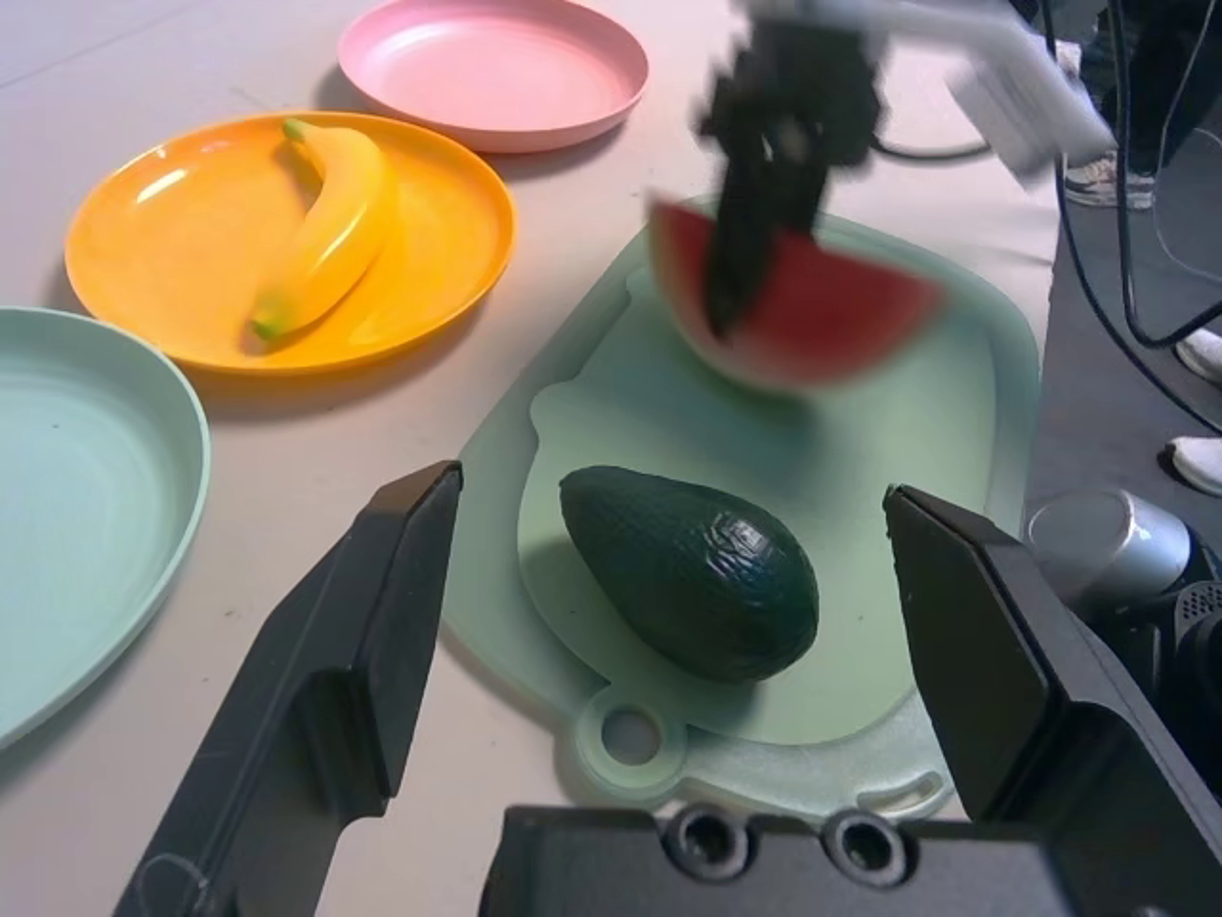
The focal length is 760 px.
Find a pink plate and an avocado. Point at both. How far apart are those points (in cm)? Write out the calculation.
Pink plate: at (503, 75), depth ≈ 49.5 cm
Avocado: at (701, 572), depth ≈ 22.1 cm
Difference across the image ≈ 30.3 cm
Depth difference = 49.5 − 22.1 = 27.4 cm
Straight-line distance = √(difference across the image² + depth difference²) = √(30.3² + 27.4²) = 40.9 cm
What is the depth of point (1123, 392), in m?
1.489
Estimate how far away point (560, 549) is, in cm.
28.3
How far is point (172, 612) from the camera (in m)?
0.263
